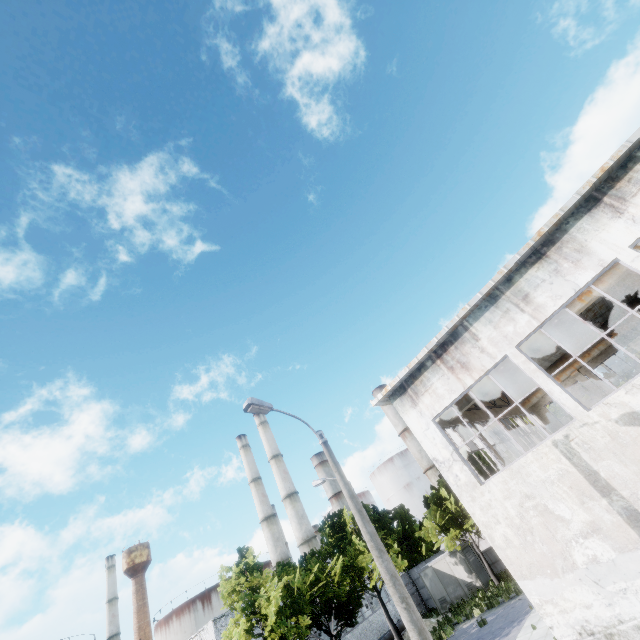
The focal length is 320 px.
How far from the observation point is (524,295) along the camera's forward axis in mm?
10852

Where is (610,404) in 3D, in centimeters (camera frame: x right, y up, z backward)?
(809, -235, -891)

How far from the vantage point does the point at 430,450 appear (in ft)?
40.4

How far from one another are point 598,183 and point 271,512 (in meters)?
56.0

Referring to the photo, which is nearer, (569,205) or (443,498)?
(569,205)

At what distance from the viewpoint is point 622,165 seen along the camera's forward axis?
9.53 m

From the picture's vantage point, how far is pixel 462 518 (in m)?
29.9

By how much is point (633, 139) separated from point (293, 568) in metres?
28.0

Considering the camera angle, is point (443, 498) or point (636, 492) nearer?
point (636, 492)

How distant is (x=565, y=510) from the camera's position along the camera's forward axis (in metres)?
9.25

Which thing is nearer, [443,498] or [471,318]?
[471,318]

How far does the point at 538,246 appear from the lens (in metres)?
10.8

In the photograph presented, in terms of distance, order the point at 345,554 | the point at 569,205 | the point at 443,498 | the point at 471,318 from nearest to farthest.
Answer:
1. the point at 569,205
2. the point at 471,318
3. the point at 345,554
4. the point at 443,498

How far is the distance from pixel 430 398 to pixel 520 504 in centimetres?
421

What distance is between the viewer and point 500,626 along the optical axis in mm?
17922

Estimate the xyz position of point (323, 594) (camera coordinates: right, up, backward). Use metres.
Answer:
(0.22, -17.16, -20.00)

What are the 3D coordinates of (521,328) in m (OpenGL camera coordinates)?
(6.78, -0.29, -10.77)

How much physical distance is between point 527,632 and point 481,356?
1458 centimetres

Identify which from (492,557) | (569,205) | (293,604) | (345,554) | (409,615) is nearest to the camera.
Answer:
(409,615)

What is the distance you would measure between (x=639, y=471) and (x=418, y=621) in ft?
22.4

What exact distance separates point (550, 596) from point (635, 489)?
3.97 meters

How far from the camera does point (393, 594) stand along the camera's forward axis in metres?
7.89

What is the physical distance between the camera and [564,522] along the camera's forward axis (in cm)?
923
